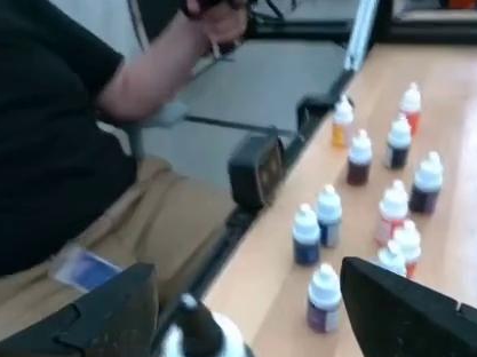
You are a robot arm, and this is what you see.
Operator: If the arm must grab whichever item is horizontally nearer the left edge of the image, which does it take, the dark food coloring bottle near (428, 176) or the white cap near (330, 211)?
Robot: The white cap
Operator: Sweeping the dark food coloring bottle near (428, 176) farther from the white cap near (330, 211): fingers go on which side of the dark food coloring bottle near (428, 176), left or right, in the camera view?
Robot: Left
